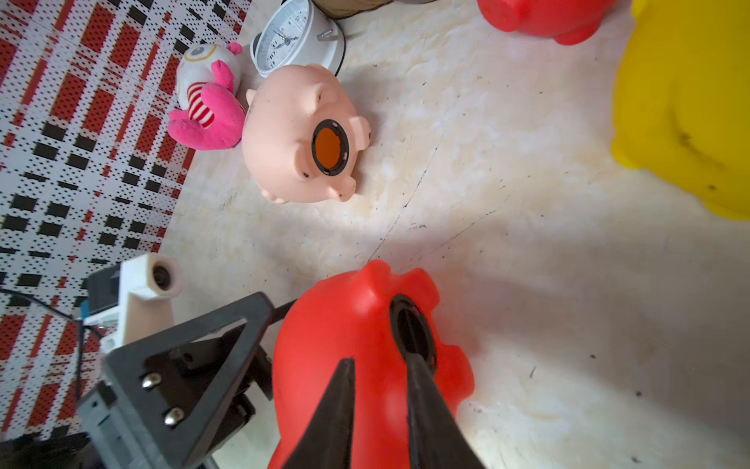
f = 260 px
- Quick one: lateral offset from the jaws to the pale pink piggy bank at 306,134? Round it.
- Something like 0.06 meters left.
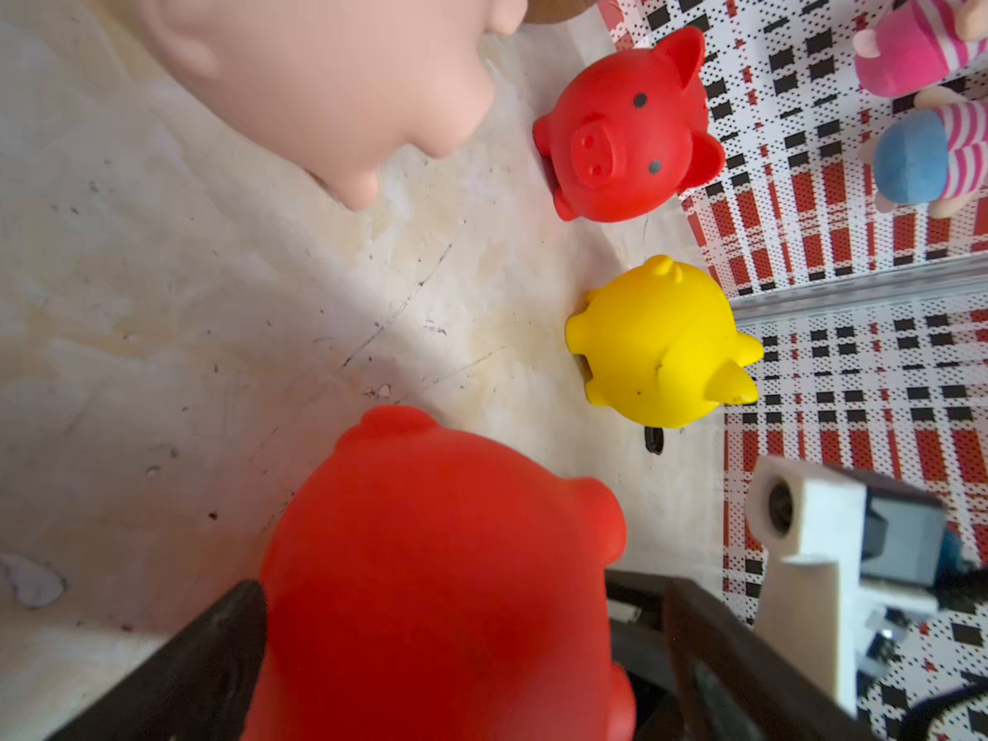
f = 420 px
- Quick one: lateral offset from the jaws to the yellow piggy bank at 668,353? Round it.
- Something like 0.13 meters right.
